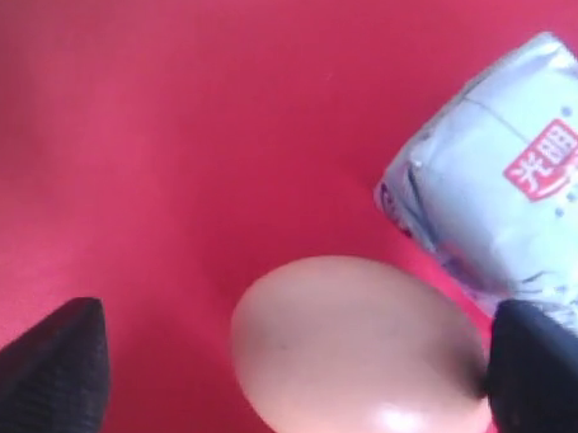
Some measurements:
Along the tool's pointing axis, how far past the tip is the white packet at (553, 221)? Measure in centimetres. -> 1.0cm.
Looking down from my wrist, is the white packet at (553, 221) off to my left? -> Nope.
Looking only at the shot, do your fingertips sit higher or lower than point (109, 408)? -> Higher.
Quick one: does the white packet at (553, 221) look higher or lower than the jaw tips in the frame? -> Higher.
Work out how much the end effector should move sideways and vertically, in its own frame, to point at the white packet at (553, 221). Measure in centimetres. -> Right: 4.9cm / up: 2.1cm.
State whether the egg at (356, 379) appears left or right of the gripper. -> Right.
